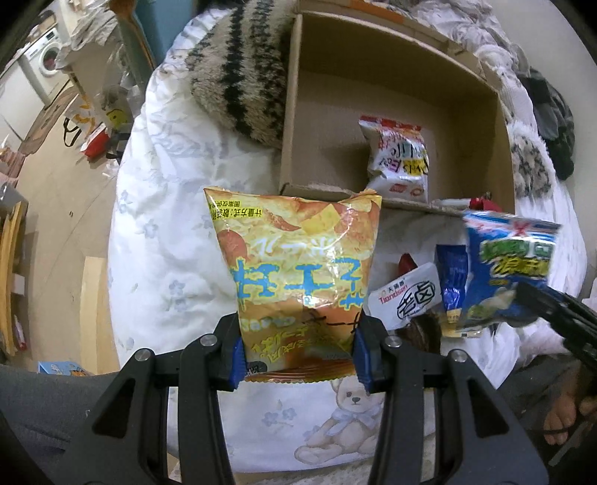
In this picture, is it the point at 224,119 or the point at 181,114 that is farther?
the point at 181,114

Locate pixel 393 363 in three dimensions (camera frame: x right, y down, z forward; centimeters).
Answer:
(3.3, 4.4, 6.8)

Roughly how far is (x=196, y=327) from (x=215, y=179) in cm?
15.5

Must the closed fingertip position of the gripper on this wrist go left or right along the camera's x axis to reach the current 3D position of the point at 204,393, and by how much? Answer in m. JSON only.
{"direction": "left", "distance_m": 0.027}

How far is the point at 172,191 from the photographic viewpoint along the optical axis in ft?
0.724

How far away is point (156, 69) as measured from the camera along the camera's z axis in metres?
0.302

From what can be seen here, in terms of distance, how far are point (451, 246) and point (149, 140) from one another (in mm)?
420

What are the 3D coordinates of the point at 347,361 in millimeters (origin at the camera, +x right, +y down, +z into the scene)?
(22, 57, 95)

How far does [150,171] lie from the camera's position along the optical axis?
0.754 feet

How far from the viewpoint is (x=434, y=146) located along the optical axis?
272mm

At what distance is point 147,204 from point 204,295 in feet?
0.413

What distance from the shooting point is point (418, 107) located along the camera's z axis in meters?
0.266

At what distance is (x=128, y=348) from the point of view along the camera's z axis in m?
0.166

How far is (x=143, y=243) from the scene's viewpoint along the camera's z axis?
20.4cm

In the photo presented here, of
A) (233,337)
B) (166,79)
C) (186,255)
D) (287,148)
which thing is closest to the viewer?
(233,337)

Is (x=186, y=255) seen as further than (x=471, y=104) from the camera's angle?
No

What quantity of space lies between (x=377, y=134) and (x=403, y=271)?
143 millimetres

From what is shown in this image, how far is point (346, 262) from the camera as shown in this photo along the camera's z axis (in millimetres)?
89

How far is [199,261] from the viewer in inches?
8.09

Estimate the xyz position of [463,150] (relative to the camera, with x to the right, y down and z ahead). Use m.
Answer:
(0.255, -0.139, 0.273)

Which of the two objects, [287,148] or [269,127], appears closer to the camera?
[287,148]

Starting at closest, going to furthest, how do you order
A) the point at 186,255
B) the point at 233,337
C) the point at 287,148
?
the point at 233,337
the point at 287,148
the point at 186,255

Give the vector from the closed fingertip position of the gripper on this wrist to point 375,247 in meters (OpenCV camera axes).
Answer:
(0.082, -0.026, 0.108)

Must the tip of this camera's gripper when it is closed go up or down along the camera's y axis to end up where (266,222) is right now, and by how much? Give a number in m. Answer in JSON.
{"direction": "up", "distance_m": 0.042}

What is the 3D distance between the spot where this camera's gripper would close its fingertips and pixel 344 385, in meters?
0.123

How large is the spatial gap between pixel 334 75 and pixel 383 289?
0.267 metres
